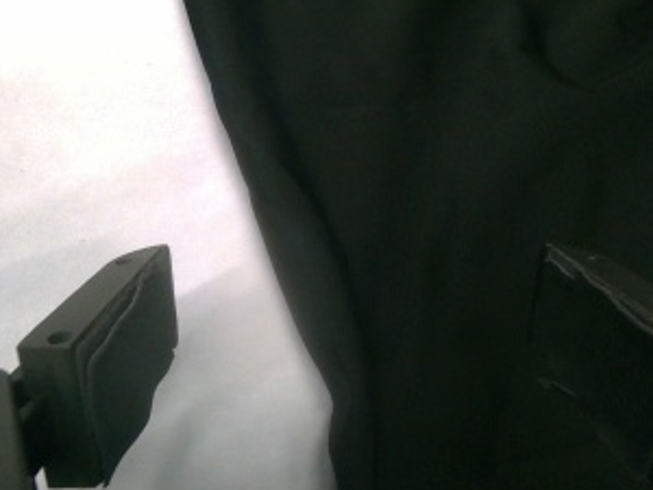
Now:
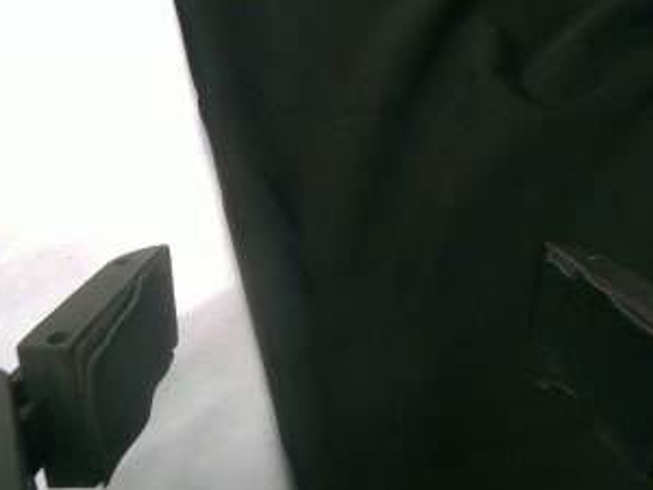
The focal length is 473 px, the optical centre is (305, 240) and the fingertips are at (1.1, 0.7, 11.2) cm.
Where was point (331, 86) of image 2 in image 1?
[347, 70]
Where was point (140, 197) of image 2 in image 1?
[155, 179]
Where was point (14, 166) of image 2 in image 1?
[23, 143]
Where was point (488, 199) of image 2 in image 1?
[519, 188]
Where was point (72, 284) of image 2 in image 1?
[82, 271]
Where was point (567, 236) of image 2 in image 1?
[603, 228]
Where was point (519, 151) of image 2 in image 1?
[550, 136]
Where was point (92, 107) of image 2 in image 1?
[101, 85]
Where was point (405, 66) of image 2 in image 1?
[425, 48]
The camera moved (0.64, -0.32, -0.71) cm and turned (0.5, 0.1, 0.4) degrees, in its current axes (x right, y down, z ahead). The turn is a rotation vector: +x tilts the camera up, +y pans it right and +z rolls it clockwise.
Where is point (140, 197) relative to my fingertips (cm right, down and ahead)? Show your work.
Match in image 1: (155, 179)
Lens distortion: small
Corrected for the turn = (155, 179) rotated by (-0.5, -0.1, -0.4) degrees = (154, 184)
Parallax in x = 154 - 140 = 14 px
Pixels from centre = 154 - 305 = -151 px
Depth = (focal length * move right - pixels from centre * move ahead) / parallax = (473 * 0.64 - (-151) * (-0.71)) / 14 = (302.72 - 107.21) / 14 = 195.51 / 14 = 14.0 cm
Right of the camera = (x - centre x) * depth / focal length = (140 - 305) * 14.0 / 473 = -4.9 cm
Down from the camera = (y - centre y) * depth / focal length = (197 - 240) * 14.0 / 473 = -1.3 cm
Offset = (right, down, depth) - fingertips = (-4.9, -1.3, 14.0) - (1.1, 0.7, 11.2) = (-6.0, -2.0, 2.8) cm
Between the fingers? no
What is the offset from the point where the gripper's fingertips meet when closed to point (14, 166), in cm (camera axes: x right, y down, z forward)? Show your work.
Match in image 1: (23, 143)
Lens distortion: small
Corrected for the turn = (23, 143) rotated by (-0.5, -0.1, -0.4) degrees = (22, 149)
Parallax in y = 149 - 166 = -17 px
Pixels from centre = 149 - 240 = -91 px
Depth = (focal length * move down - pixels from centre * move ahead) / parallax = (473 * (-0.32) - (-91) * (-0.71)) / (-17) = (-151.36 - 64.61) / (-17) = -215.97 / (-17) = 12.7 cm
Right of the camera = (x - centre x) * depth / focal length = (14 - 305) * 12.7 / 473 = -7.8 cm
Down from the camera = (y - centre y) * depth / focal length = (166 - 240) * 12.7 / 473 = -2.0 cm
Offset = (right, down, depth) - fingertips = (-7.8, -2.0, 12.7) - (1.1, 0.7, 11.2) = (-8.9, -2.7, 1.5) cm
Between the fingers? no
